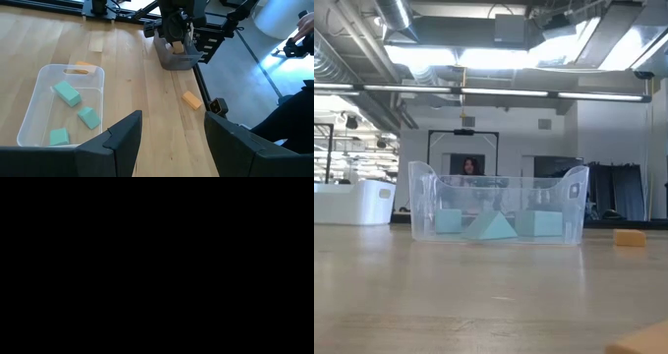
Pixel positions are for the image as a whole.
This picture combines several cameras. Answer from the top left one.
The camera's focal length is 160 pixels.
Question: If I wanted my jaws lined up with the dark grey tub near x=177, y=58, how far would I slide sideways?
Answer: Estimate: 53 mm to the right.

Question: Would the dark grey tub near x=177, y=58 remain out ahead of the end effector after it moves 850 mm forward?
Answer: No.

